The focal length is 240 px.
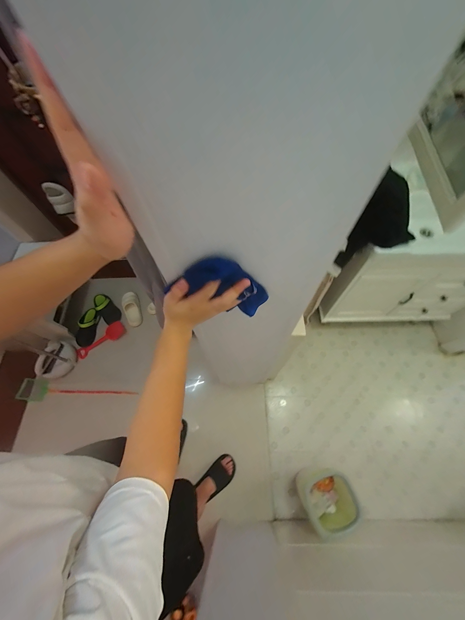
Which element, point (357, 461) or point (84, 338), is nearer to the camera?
point (357, 461)

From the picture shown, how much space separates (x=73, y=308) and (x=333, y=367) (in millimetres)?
1712

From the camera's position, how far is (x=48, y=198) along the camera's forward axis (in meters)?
1.283

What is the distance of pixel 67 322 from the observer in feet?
4.776

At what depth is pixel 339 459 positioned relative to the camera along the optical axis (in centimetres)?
129.3

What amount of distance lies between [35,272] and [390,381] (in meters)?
1.770

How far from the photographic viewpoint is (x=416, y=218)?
1.073 meters

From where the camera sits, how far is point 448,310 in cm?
131.9

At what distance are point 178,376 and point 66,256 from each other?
0.252 metres

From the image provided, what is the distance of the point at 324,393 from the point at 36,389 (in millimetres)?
1738

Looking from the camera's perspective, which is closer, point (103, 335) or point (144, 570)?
point (144, 570)

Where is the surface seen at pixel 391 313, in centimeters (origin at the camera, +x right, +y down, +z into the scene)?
(94.0, 2.2, 139.7)

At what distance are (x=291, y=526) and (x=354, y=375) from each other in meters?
0.874

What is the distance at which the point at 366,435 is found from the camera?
1.359 meters

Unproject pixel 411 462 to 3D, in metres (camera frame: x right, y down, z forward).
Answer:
(0.953, 0.814, 1.258)

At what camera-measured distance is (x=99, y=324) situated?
5.154 feet

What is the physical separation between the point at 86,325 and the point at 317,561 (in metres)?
1.643

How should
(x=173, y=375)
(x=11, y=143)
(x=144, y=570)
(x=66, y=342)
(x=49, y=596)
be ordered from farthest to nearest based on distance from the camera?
(x=66, y=342) → (x=11, y=143) → (x=173, y=375) → (x=144, y=570) → (x=49, y=596)

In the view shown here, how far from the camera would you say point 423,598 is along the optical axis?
669 millimetres

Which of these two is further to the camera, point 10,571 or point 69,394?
point 69,394

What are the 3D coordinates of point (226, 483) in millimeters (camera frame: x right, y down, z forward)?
(-28, 885, 1203)

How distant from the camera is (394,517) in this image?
3.708ft

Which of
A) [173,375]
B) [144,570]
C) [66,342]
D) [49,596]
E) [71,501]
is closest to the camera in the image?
[49,596]
